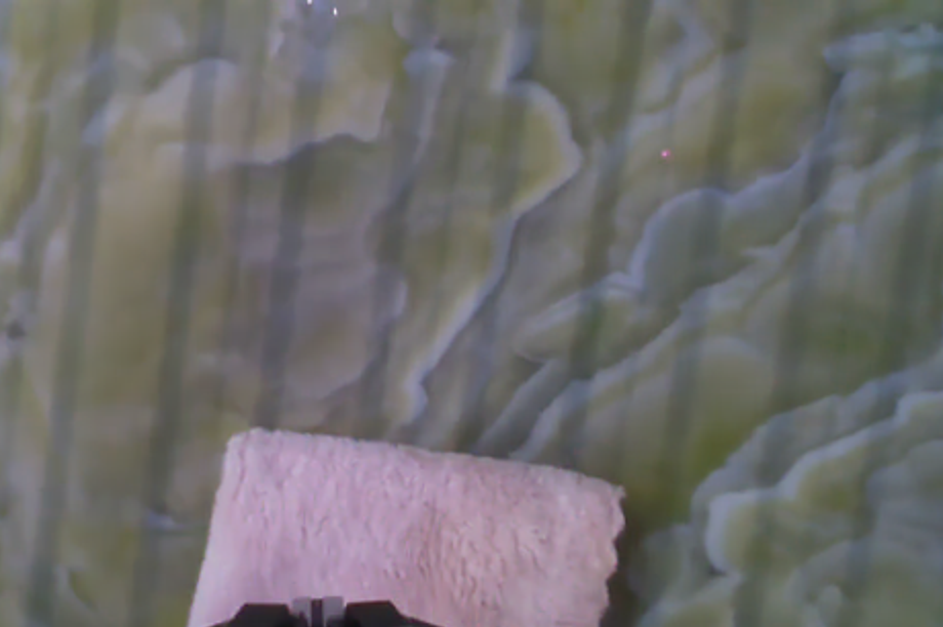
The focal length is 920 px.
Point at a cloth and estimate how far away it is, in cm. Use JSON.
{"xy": [449, 533], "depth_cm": 30.1}
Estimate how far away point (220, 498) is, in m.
0.325
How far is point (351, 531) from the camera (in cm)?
30.2
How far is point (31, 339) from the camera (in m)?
0.360
